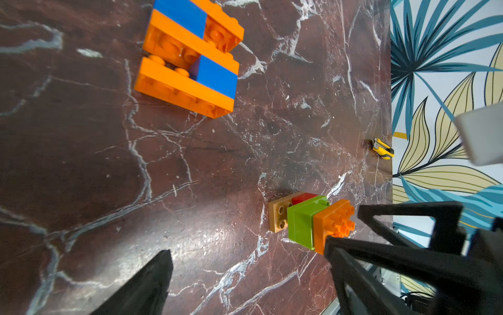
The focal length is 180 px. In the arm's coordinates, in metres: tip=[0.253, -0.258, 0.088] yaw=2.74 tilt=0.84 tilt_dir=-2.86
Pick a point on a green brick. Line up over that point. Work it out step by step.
Green brick: pixel (301, 212)
Where the gripper would land: (193, 221)
Gap right in the image: about 0.087 m
Gap up in the image: about 0.002 m
Image right, in the arm's axes = (cos(yaw), sin(yaw)) = (cos(2.74), sin(2.74)) = (-0.920, 0.391)
Image up, in the arm's axes = (-sin(yaw), cos(yaw)) = (-0.391, -0.920)
Move = gap right * image right + gap up * image up = 0.087 * (-0.920, 0.391) + 0.002 * (-0.391, -0.920) = (-0.081, 0.032) m
New position = tip + move = (0.253, -0.258) + (-0.081, 0.032) = (0.172, -0.226) m
Length of the move = sqrt((-0.081)^2 + 0.032^2) = 0.087 m
Already lined up (within 0.02 m)? 0.087 >= 0.02, so no
